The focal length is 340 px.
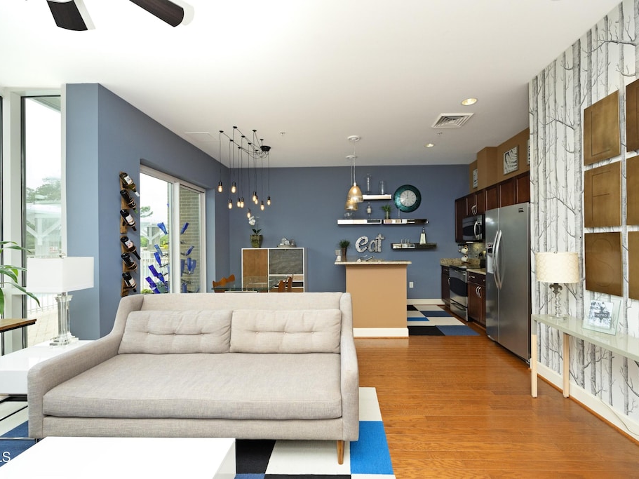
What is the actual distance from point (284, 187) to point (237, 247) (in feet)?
5.41

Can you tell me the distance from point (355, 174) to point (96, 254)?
5.14m

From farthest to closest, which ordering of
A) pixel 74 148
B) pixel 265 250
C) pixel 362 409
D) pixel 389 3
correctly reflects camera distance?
pixel 265 250 > pixel 74 148 > pixel 362 409 > pixel 389 3

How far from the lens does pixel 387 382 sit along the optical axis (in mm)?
3275

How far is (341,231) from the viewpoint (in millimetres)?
7373

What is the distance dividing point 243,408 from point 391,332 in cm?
330

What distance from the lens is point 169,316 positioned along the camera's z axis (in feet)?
9.41

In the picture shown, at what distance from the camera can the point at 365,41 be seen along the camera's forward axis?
8.90 feet

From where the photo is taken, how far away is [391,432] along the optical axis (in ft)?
7.86

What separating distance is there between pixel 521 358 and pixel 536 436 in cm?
171

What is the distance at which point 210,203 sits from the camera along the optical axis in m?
6.68

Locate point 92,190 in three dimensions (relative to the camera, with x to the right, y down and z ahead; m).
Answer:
(-2.21, -0.48, 3.46)

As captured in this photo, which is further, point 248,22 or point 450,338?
point 450,338

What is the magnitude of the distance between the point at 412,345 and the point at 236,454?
2.87 m

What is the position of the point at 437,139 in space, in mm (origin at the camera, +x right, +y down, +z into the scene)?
(1873, -1580, 5393)

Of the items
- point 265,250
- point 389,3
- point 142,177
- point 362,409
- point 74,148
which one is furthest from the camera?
point 265,250

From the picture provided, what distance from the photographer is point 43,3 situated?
7.58 feet

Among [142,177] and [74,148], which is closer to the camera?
[74,148]

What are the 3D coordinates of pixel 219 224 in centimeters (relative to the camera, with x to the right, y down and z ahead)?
(-197, -31, 694)

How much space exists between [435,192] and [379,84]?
14.0 ft

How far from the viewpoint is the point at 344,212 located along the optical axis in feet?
24.2

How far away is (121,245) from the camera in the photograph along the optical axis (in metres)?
3.81
